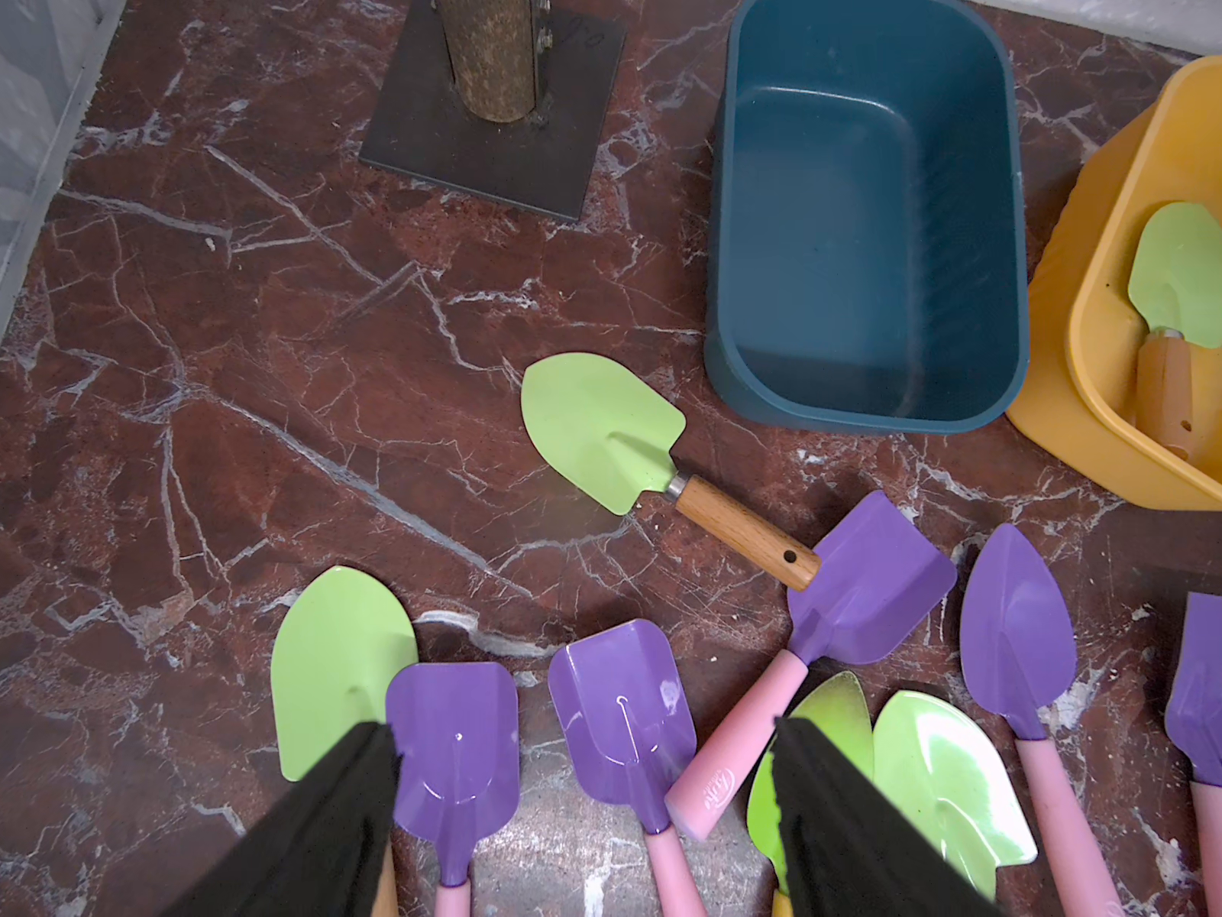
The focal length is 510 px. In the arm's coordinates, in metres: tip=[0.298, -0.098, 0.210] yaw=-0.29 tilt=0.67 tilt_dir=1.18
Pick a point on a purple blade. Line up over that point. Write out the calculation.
Purple blade: pixel (1019, 647)
Going straight down, the gripper lands at: (551, 623)
Offset right in the image ≈ 0.277 m
Offset up in the image ≈ -0.015 m
Image right, in the arm's axes = (cos(yaw), sin(yaw)) = (cos(-0.29), sin(-0.29)) = (0.958, -0.286)
Image up, in the arm's axes = (-sin(yaw), cos(yaw)) = (0.286, 0.958)
Move = offset right · image right + offset up · image up = 0.277 · (0.958, -0.286) + (-0.015) · (0.286, 0.958) = (0.261, -0.094) m
Target = tip + move = (0.298, -0.098) + (0.261, -0.094) = (0.559, -0.192) m
Length of the move = √(0.261² + (-0.094)²) = 0.277 m
Lined up already (within 0.02 m)? 0.277 ≥ 0.02, so no
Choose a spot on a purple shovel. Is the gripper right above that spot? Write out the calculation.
Purple shovel: pixel (886, 578)
Going straight down, the gripper lands at: (551, 623)
Offset right in the image ≈ 0.195 m
Offset up in the image ≈ 0.023 m
Image right, in the arm's axes = (cos(yaw), sin(yaw)) = (cos(-0.29), sin(-0.29)) = (0.958, -0.286)
Image up, in the arm's axes = (-sin(yaw), cos(yaw)) = (0.286, 0.958)
Move = offset right · image right + offset up · image up = 0.195 · (0.958, -0.286) + 0.023 · (0.286, 0.958) = (0.193, -0.034) m
Target = tip + move = (0.298, -0.098) + (0.193, -0.034) = (0.491, -0.132) m
Length of the move = √(0.193² + (-0.034)²) = 0.196 m
Lined up (within 0.02 m)? 0.196 ≥ 0.02, so no
